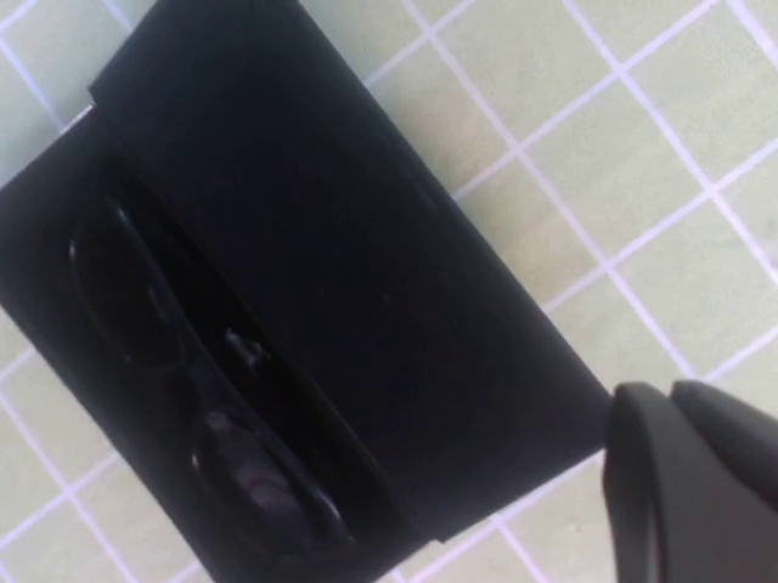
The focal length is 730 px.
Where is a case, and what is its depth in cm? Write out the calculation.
Position in the image: (366, 269)
Edge pixels: (92, 84), (451, 537)
Size in the image = √((451 − 92)² + (537 − 84)²) = 578 px
Physical size ≈ 16.8 cm
Distance = focal length × physical size / size in the image = 730 × 16.8 / 578 = 21.2 cm
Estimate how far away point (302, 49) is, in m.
0.192
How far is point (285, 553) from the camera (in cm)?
22.4
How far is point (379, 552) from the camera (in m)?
0.220
